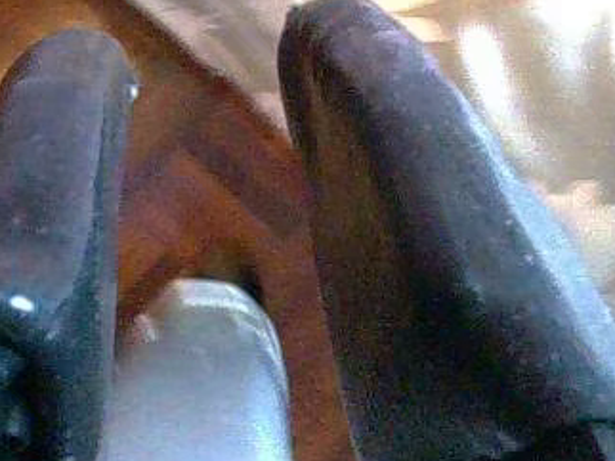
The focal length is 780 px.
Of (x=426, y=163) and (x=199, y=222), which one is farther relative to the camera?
(x=199, y=222)

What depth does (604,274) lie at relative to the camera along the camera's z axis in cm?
34.8

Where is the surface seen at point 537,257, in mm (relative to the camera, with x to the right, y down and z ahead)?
(18, 2, 64)

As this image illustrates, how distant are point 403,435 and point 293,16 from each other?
0.05m

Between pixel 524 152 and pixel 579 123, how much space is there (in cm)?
2.3

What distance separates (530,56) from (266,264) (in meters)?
0.43

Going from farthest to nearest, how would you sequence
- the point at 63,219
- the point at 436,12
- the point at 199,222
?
1. the point at 199,222
2. the point at 436,12
3. the point at 63,219

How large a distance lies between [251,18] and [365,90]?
282mm

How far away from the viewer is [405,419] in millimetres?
71

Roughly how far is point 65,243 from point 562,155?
0.933 feet

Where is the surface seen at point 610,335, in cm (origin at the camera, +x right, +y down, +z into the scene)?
(2.3, 0.8, 6.6)

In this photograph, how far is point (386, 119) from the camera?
2.74 inches

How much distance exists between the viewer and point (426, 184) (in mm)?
65

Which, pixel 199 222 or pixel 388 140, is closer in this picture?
pixel 388 140

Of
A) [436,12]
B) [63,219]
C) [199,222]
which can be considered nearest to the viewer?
[63,219]

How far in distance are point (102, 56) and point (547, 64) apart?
246 millimetres

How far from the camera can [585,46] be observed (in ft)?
0.96

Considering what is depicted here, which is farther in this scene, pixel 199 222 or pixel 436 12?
pixel 199 222

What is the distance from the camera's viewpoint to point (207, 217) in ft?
2.25

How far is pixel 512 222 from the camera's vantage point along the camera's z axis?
0.06 m

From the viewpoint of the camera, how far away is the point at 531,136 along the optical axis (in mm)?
312

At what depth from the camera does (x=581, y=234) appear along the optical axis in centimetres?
33.1

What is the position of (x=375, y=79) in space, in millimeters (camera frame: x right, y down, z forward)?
(6, -14, 74)
